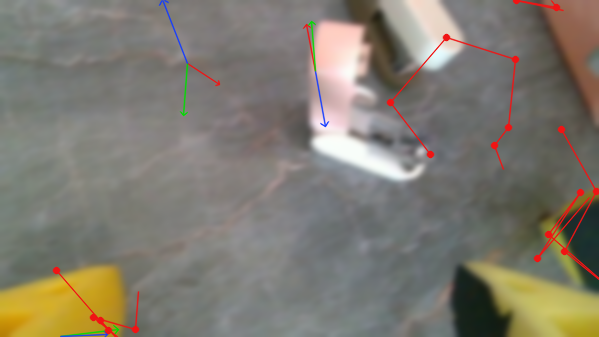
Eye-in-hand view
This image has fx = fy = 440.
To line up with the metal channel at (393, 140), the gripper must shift right.
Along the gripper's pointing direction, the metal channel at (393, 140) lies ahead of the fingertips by 11.8cm.
